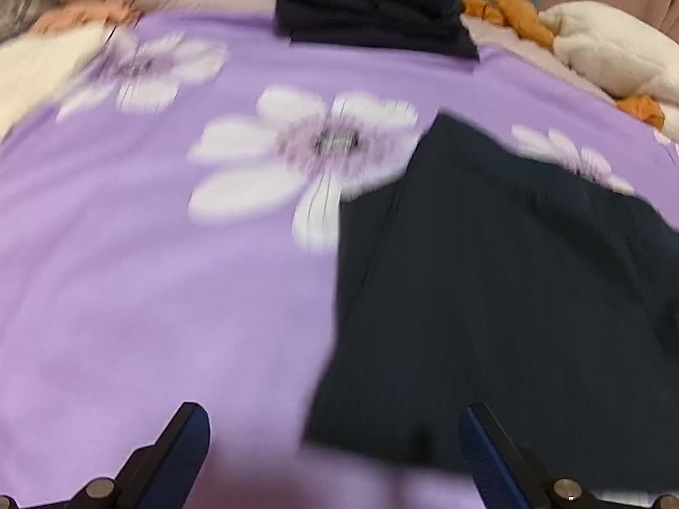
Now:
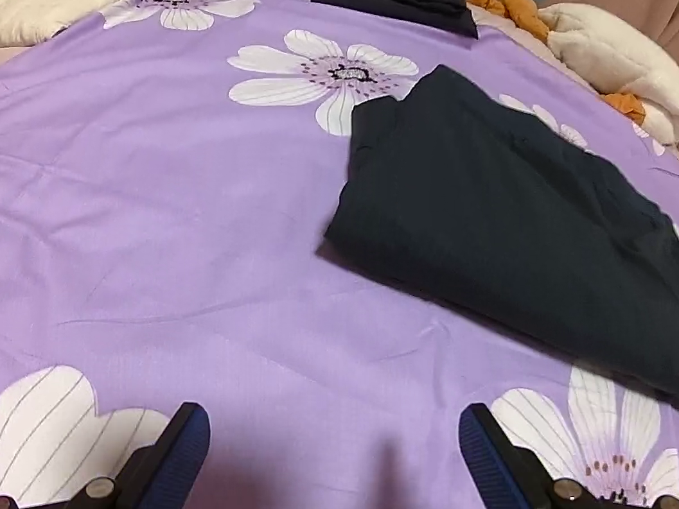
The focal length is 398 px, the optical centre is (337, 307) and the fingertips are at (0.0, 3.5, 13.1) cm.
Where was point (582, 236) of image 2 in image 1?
[623, 328]
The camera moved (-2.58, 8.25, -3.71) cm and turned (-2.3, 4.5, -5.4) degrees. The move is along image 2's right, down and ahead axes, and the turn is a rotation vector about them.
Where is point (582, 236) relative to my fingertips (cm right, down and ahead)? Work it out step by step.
In image 1: (623, 328)
Lens distortion: too large to triangulate
Depth ≈ 28.0 cm
Right of the camera ≈ 20.3 cm
Down from the camera ≈ -5.9 cm
Offset = (right, down, depth) - fingertips = (20.3, -5.9, 28.0) - (0.0, 3.5, 13.1) = (20.3, -9.4, 14.9) cm
Would closing now pinch that exact spot? no
